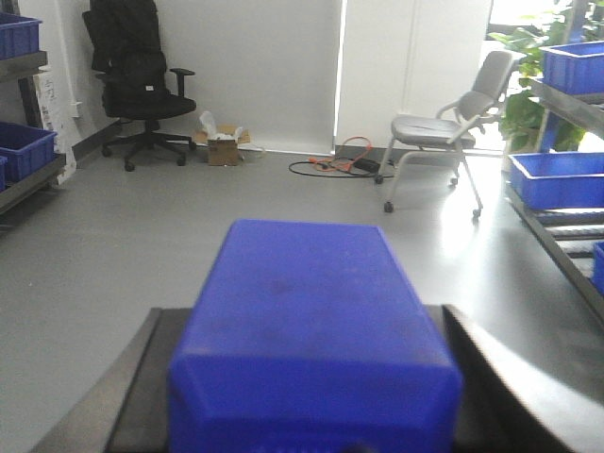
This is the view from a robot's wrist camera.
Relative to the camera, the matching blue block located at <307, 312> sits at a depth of 8 cm.
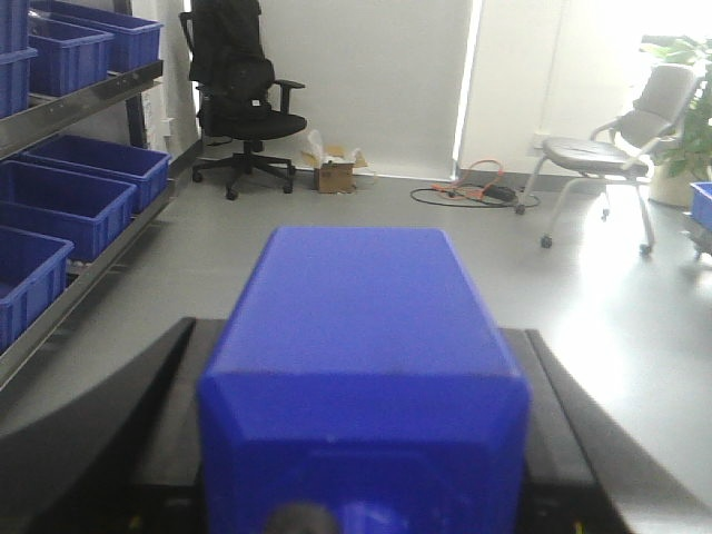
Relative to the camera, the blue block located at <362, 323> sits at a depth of 8 cm.
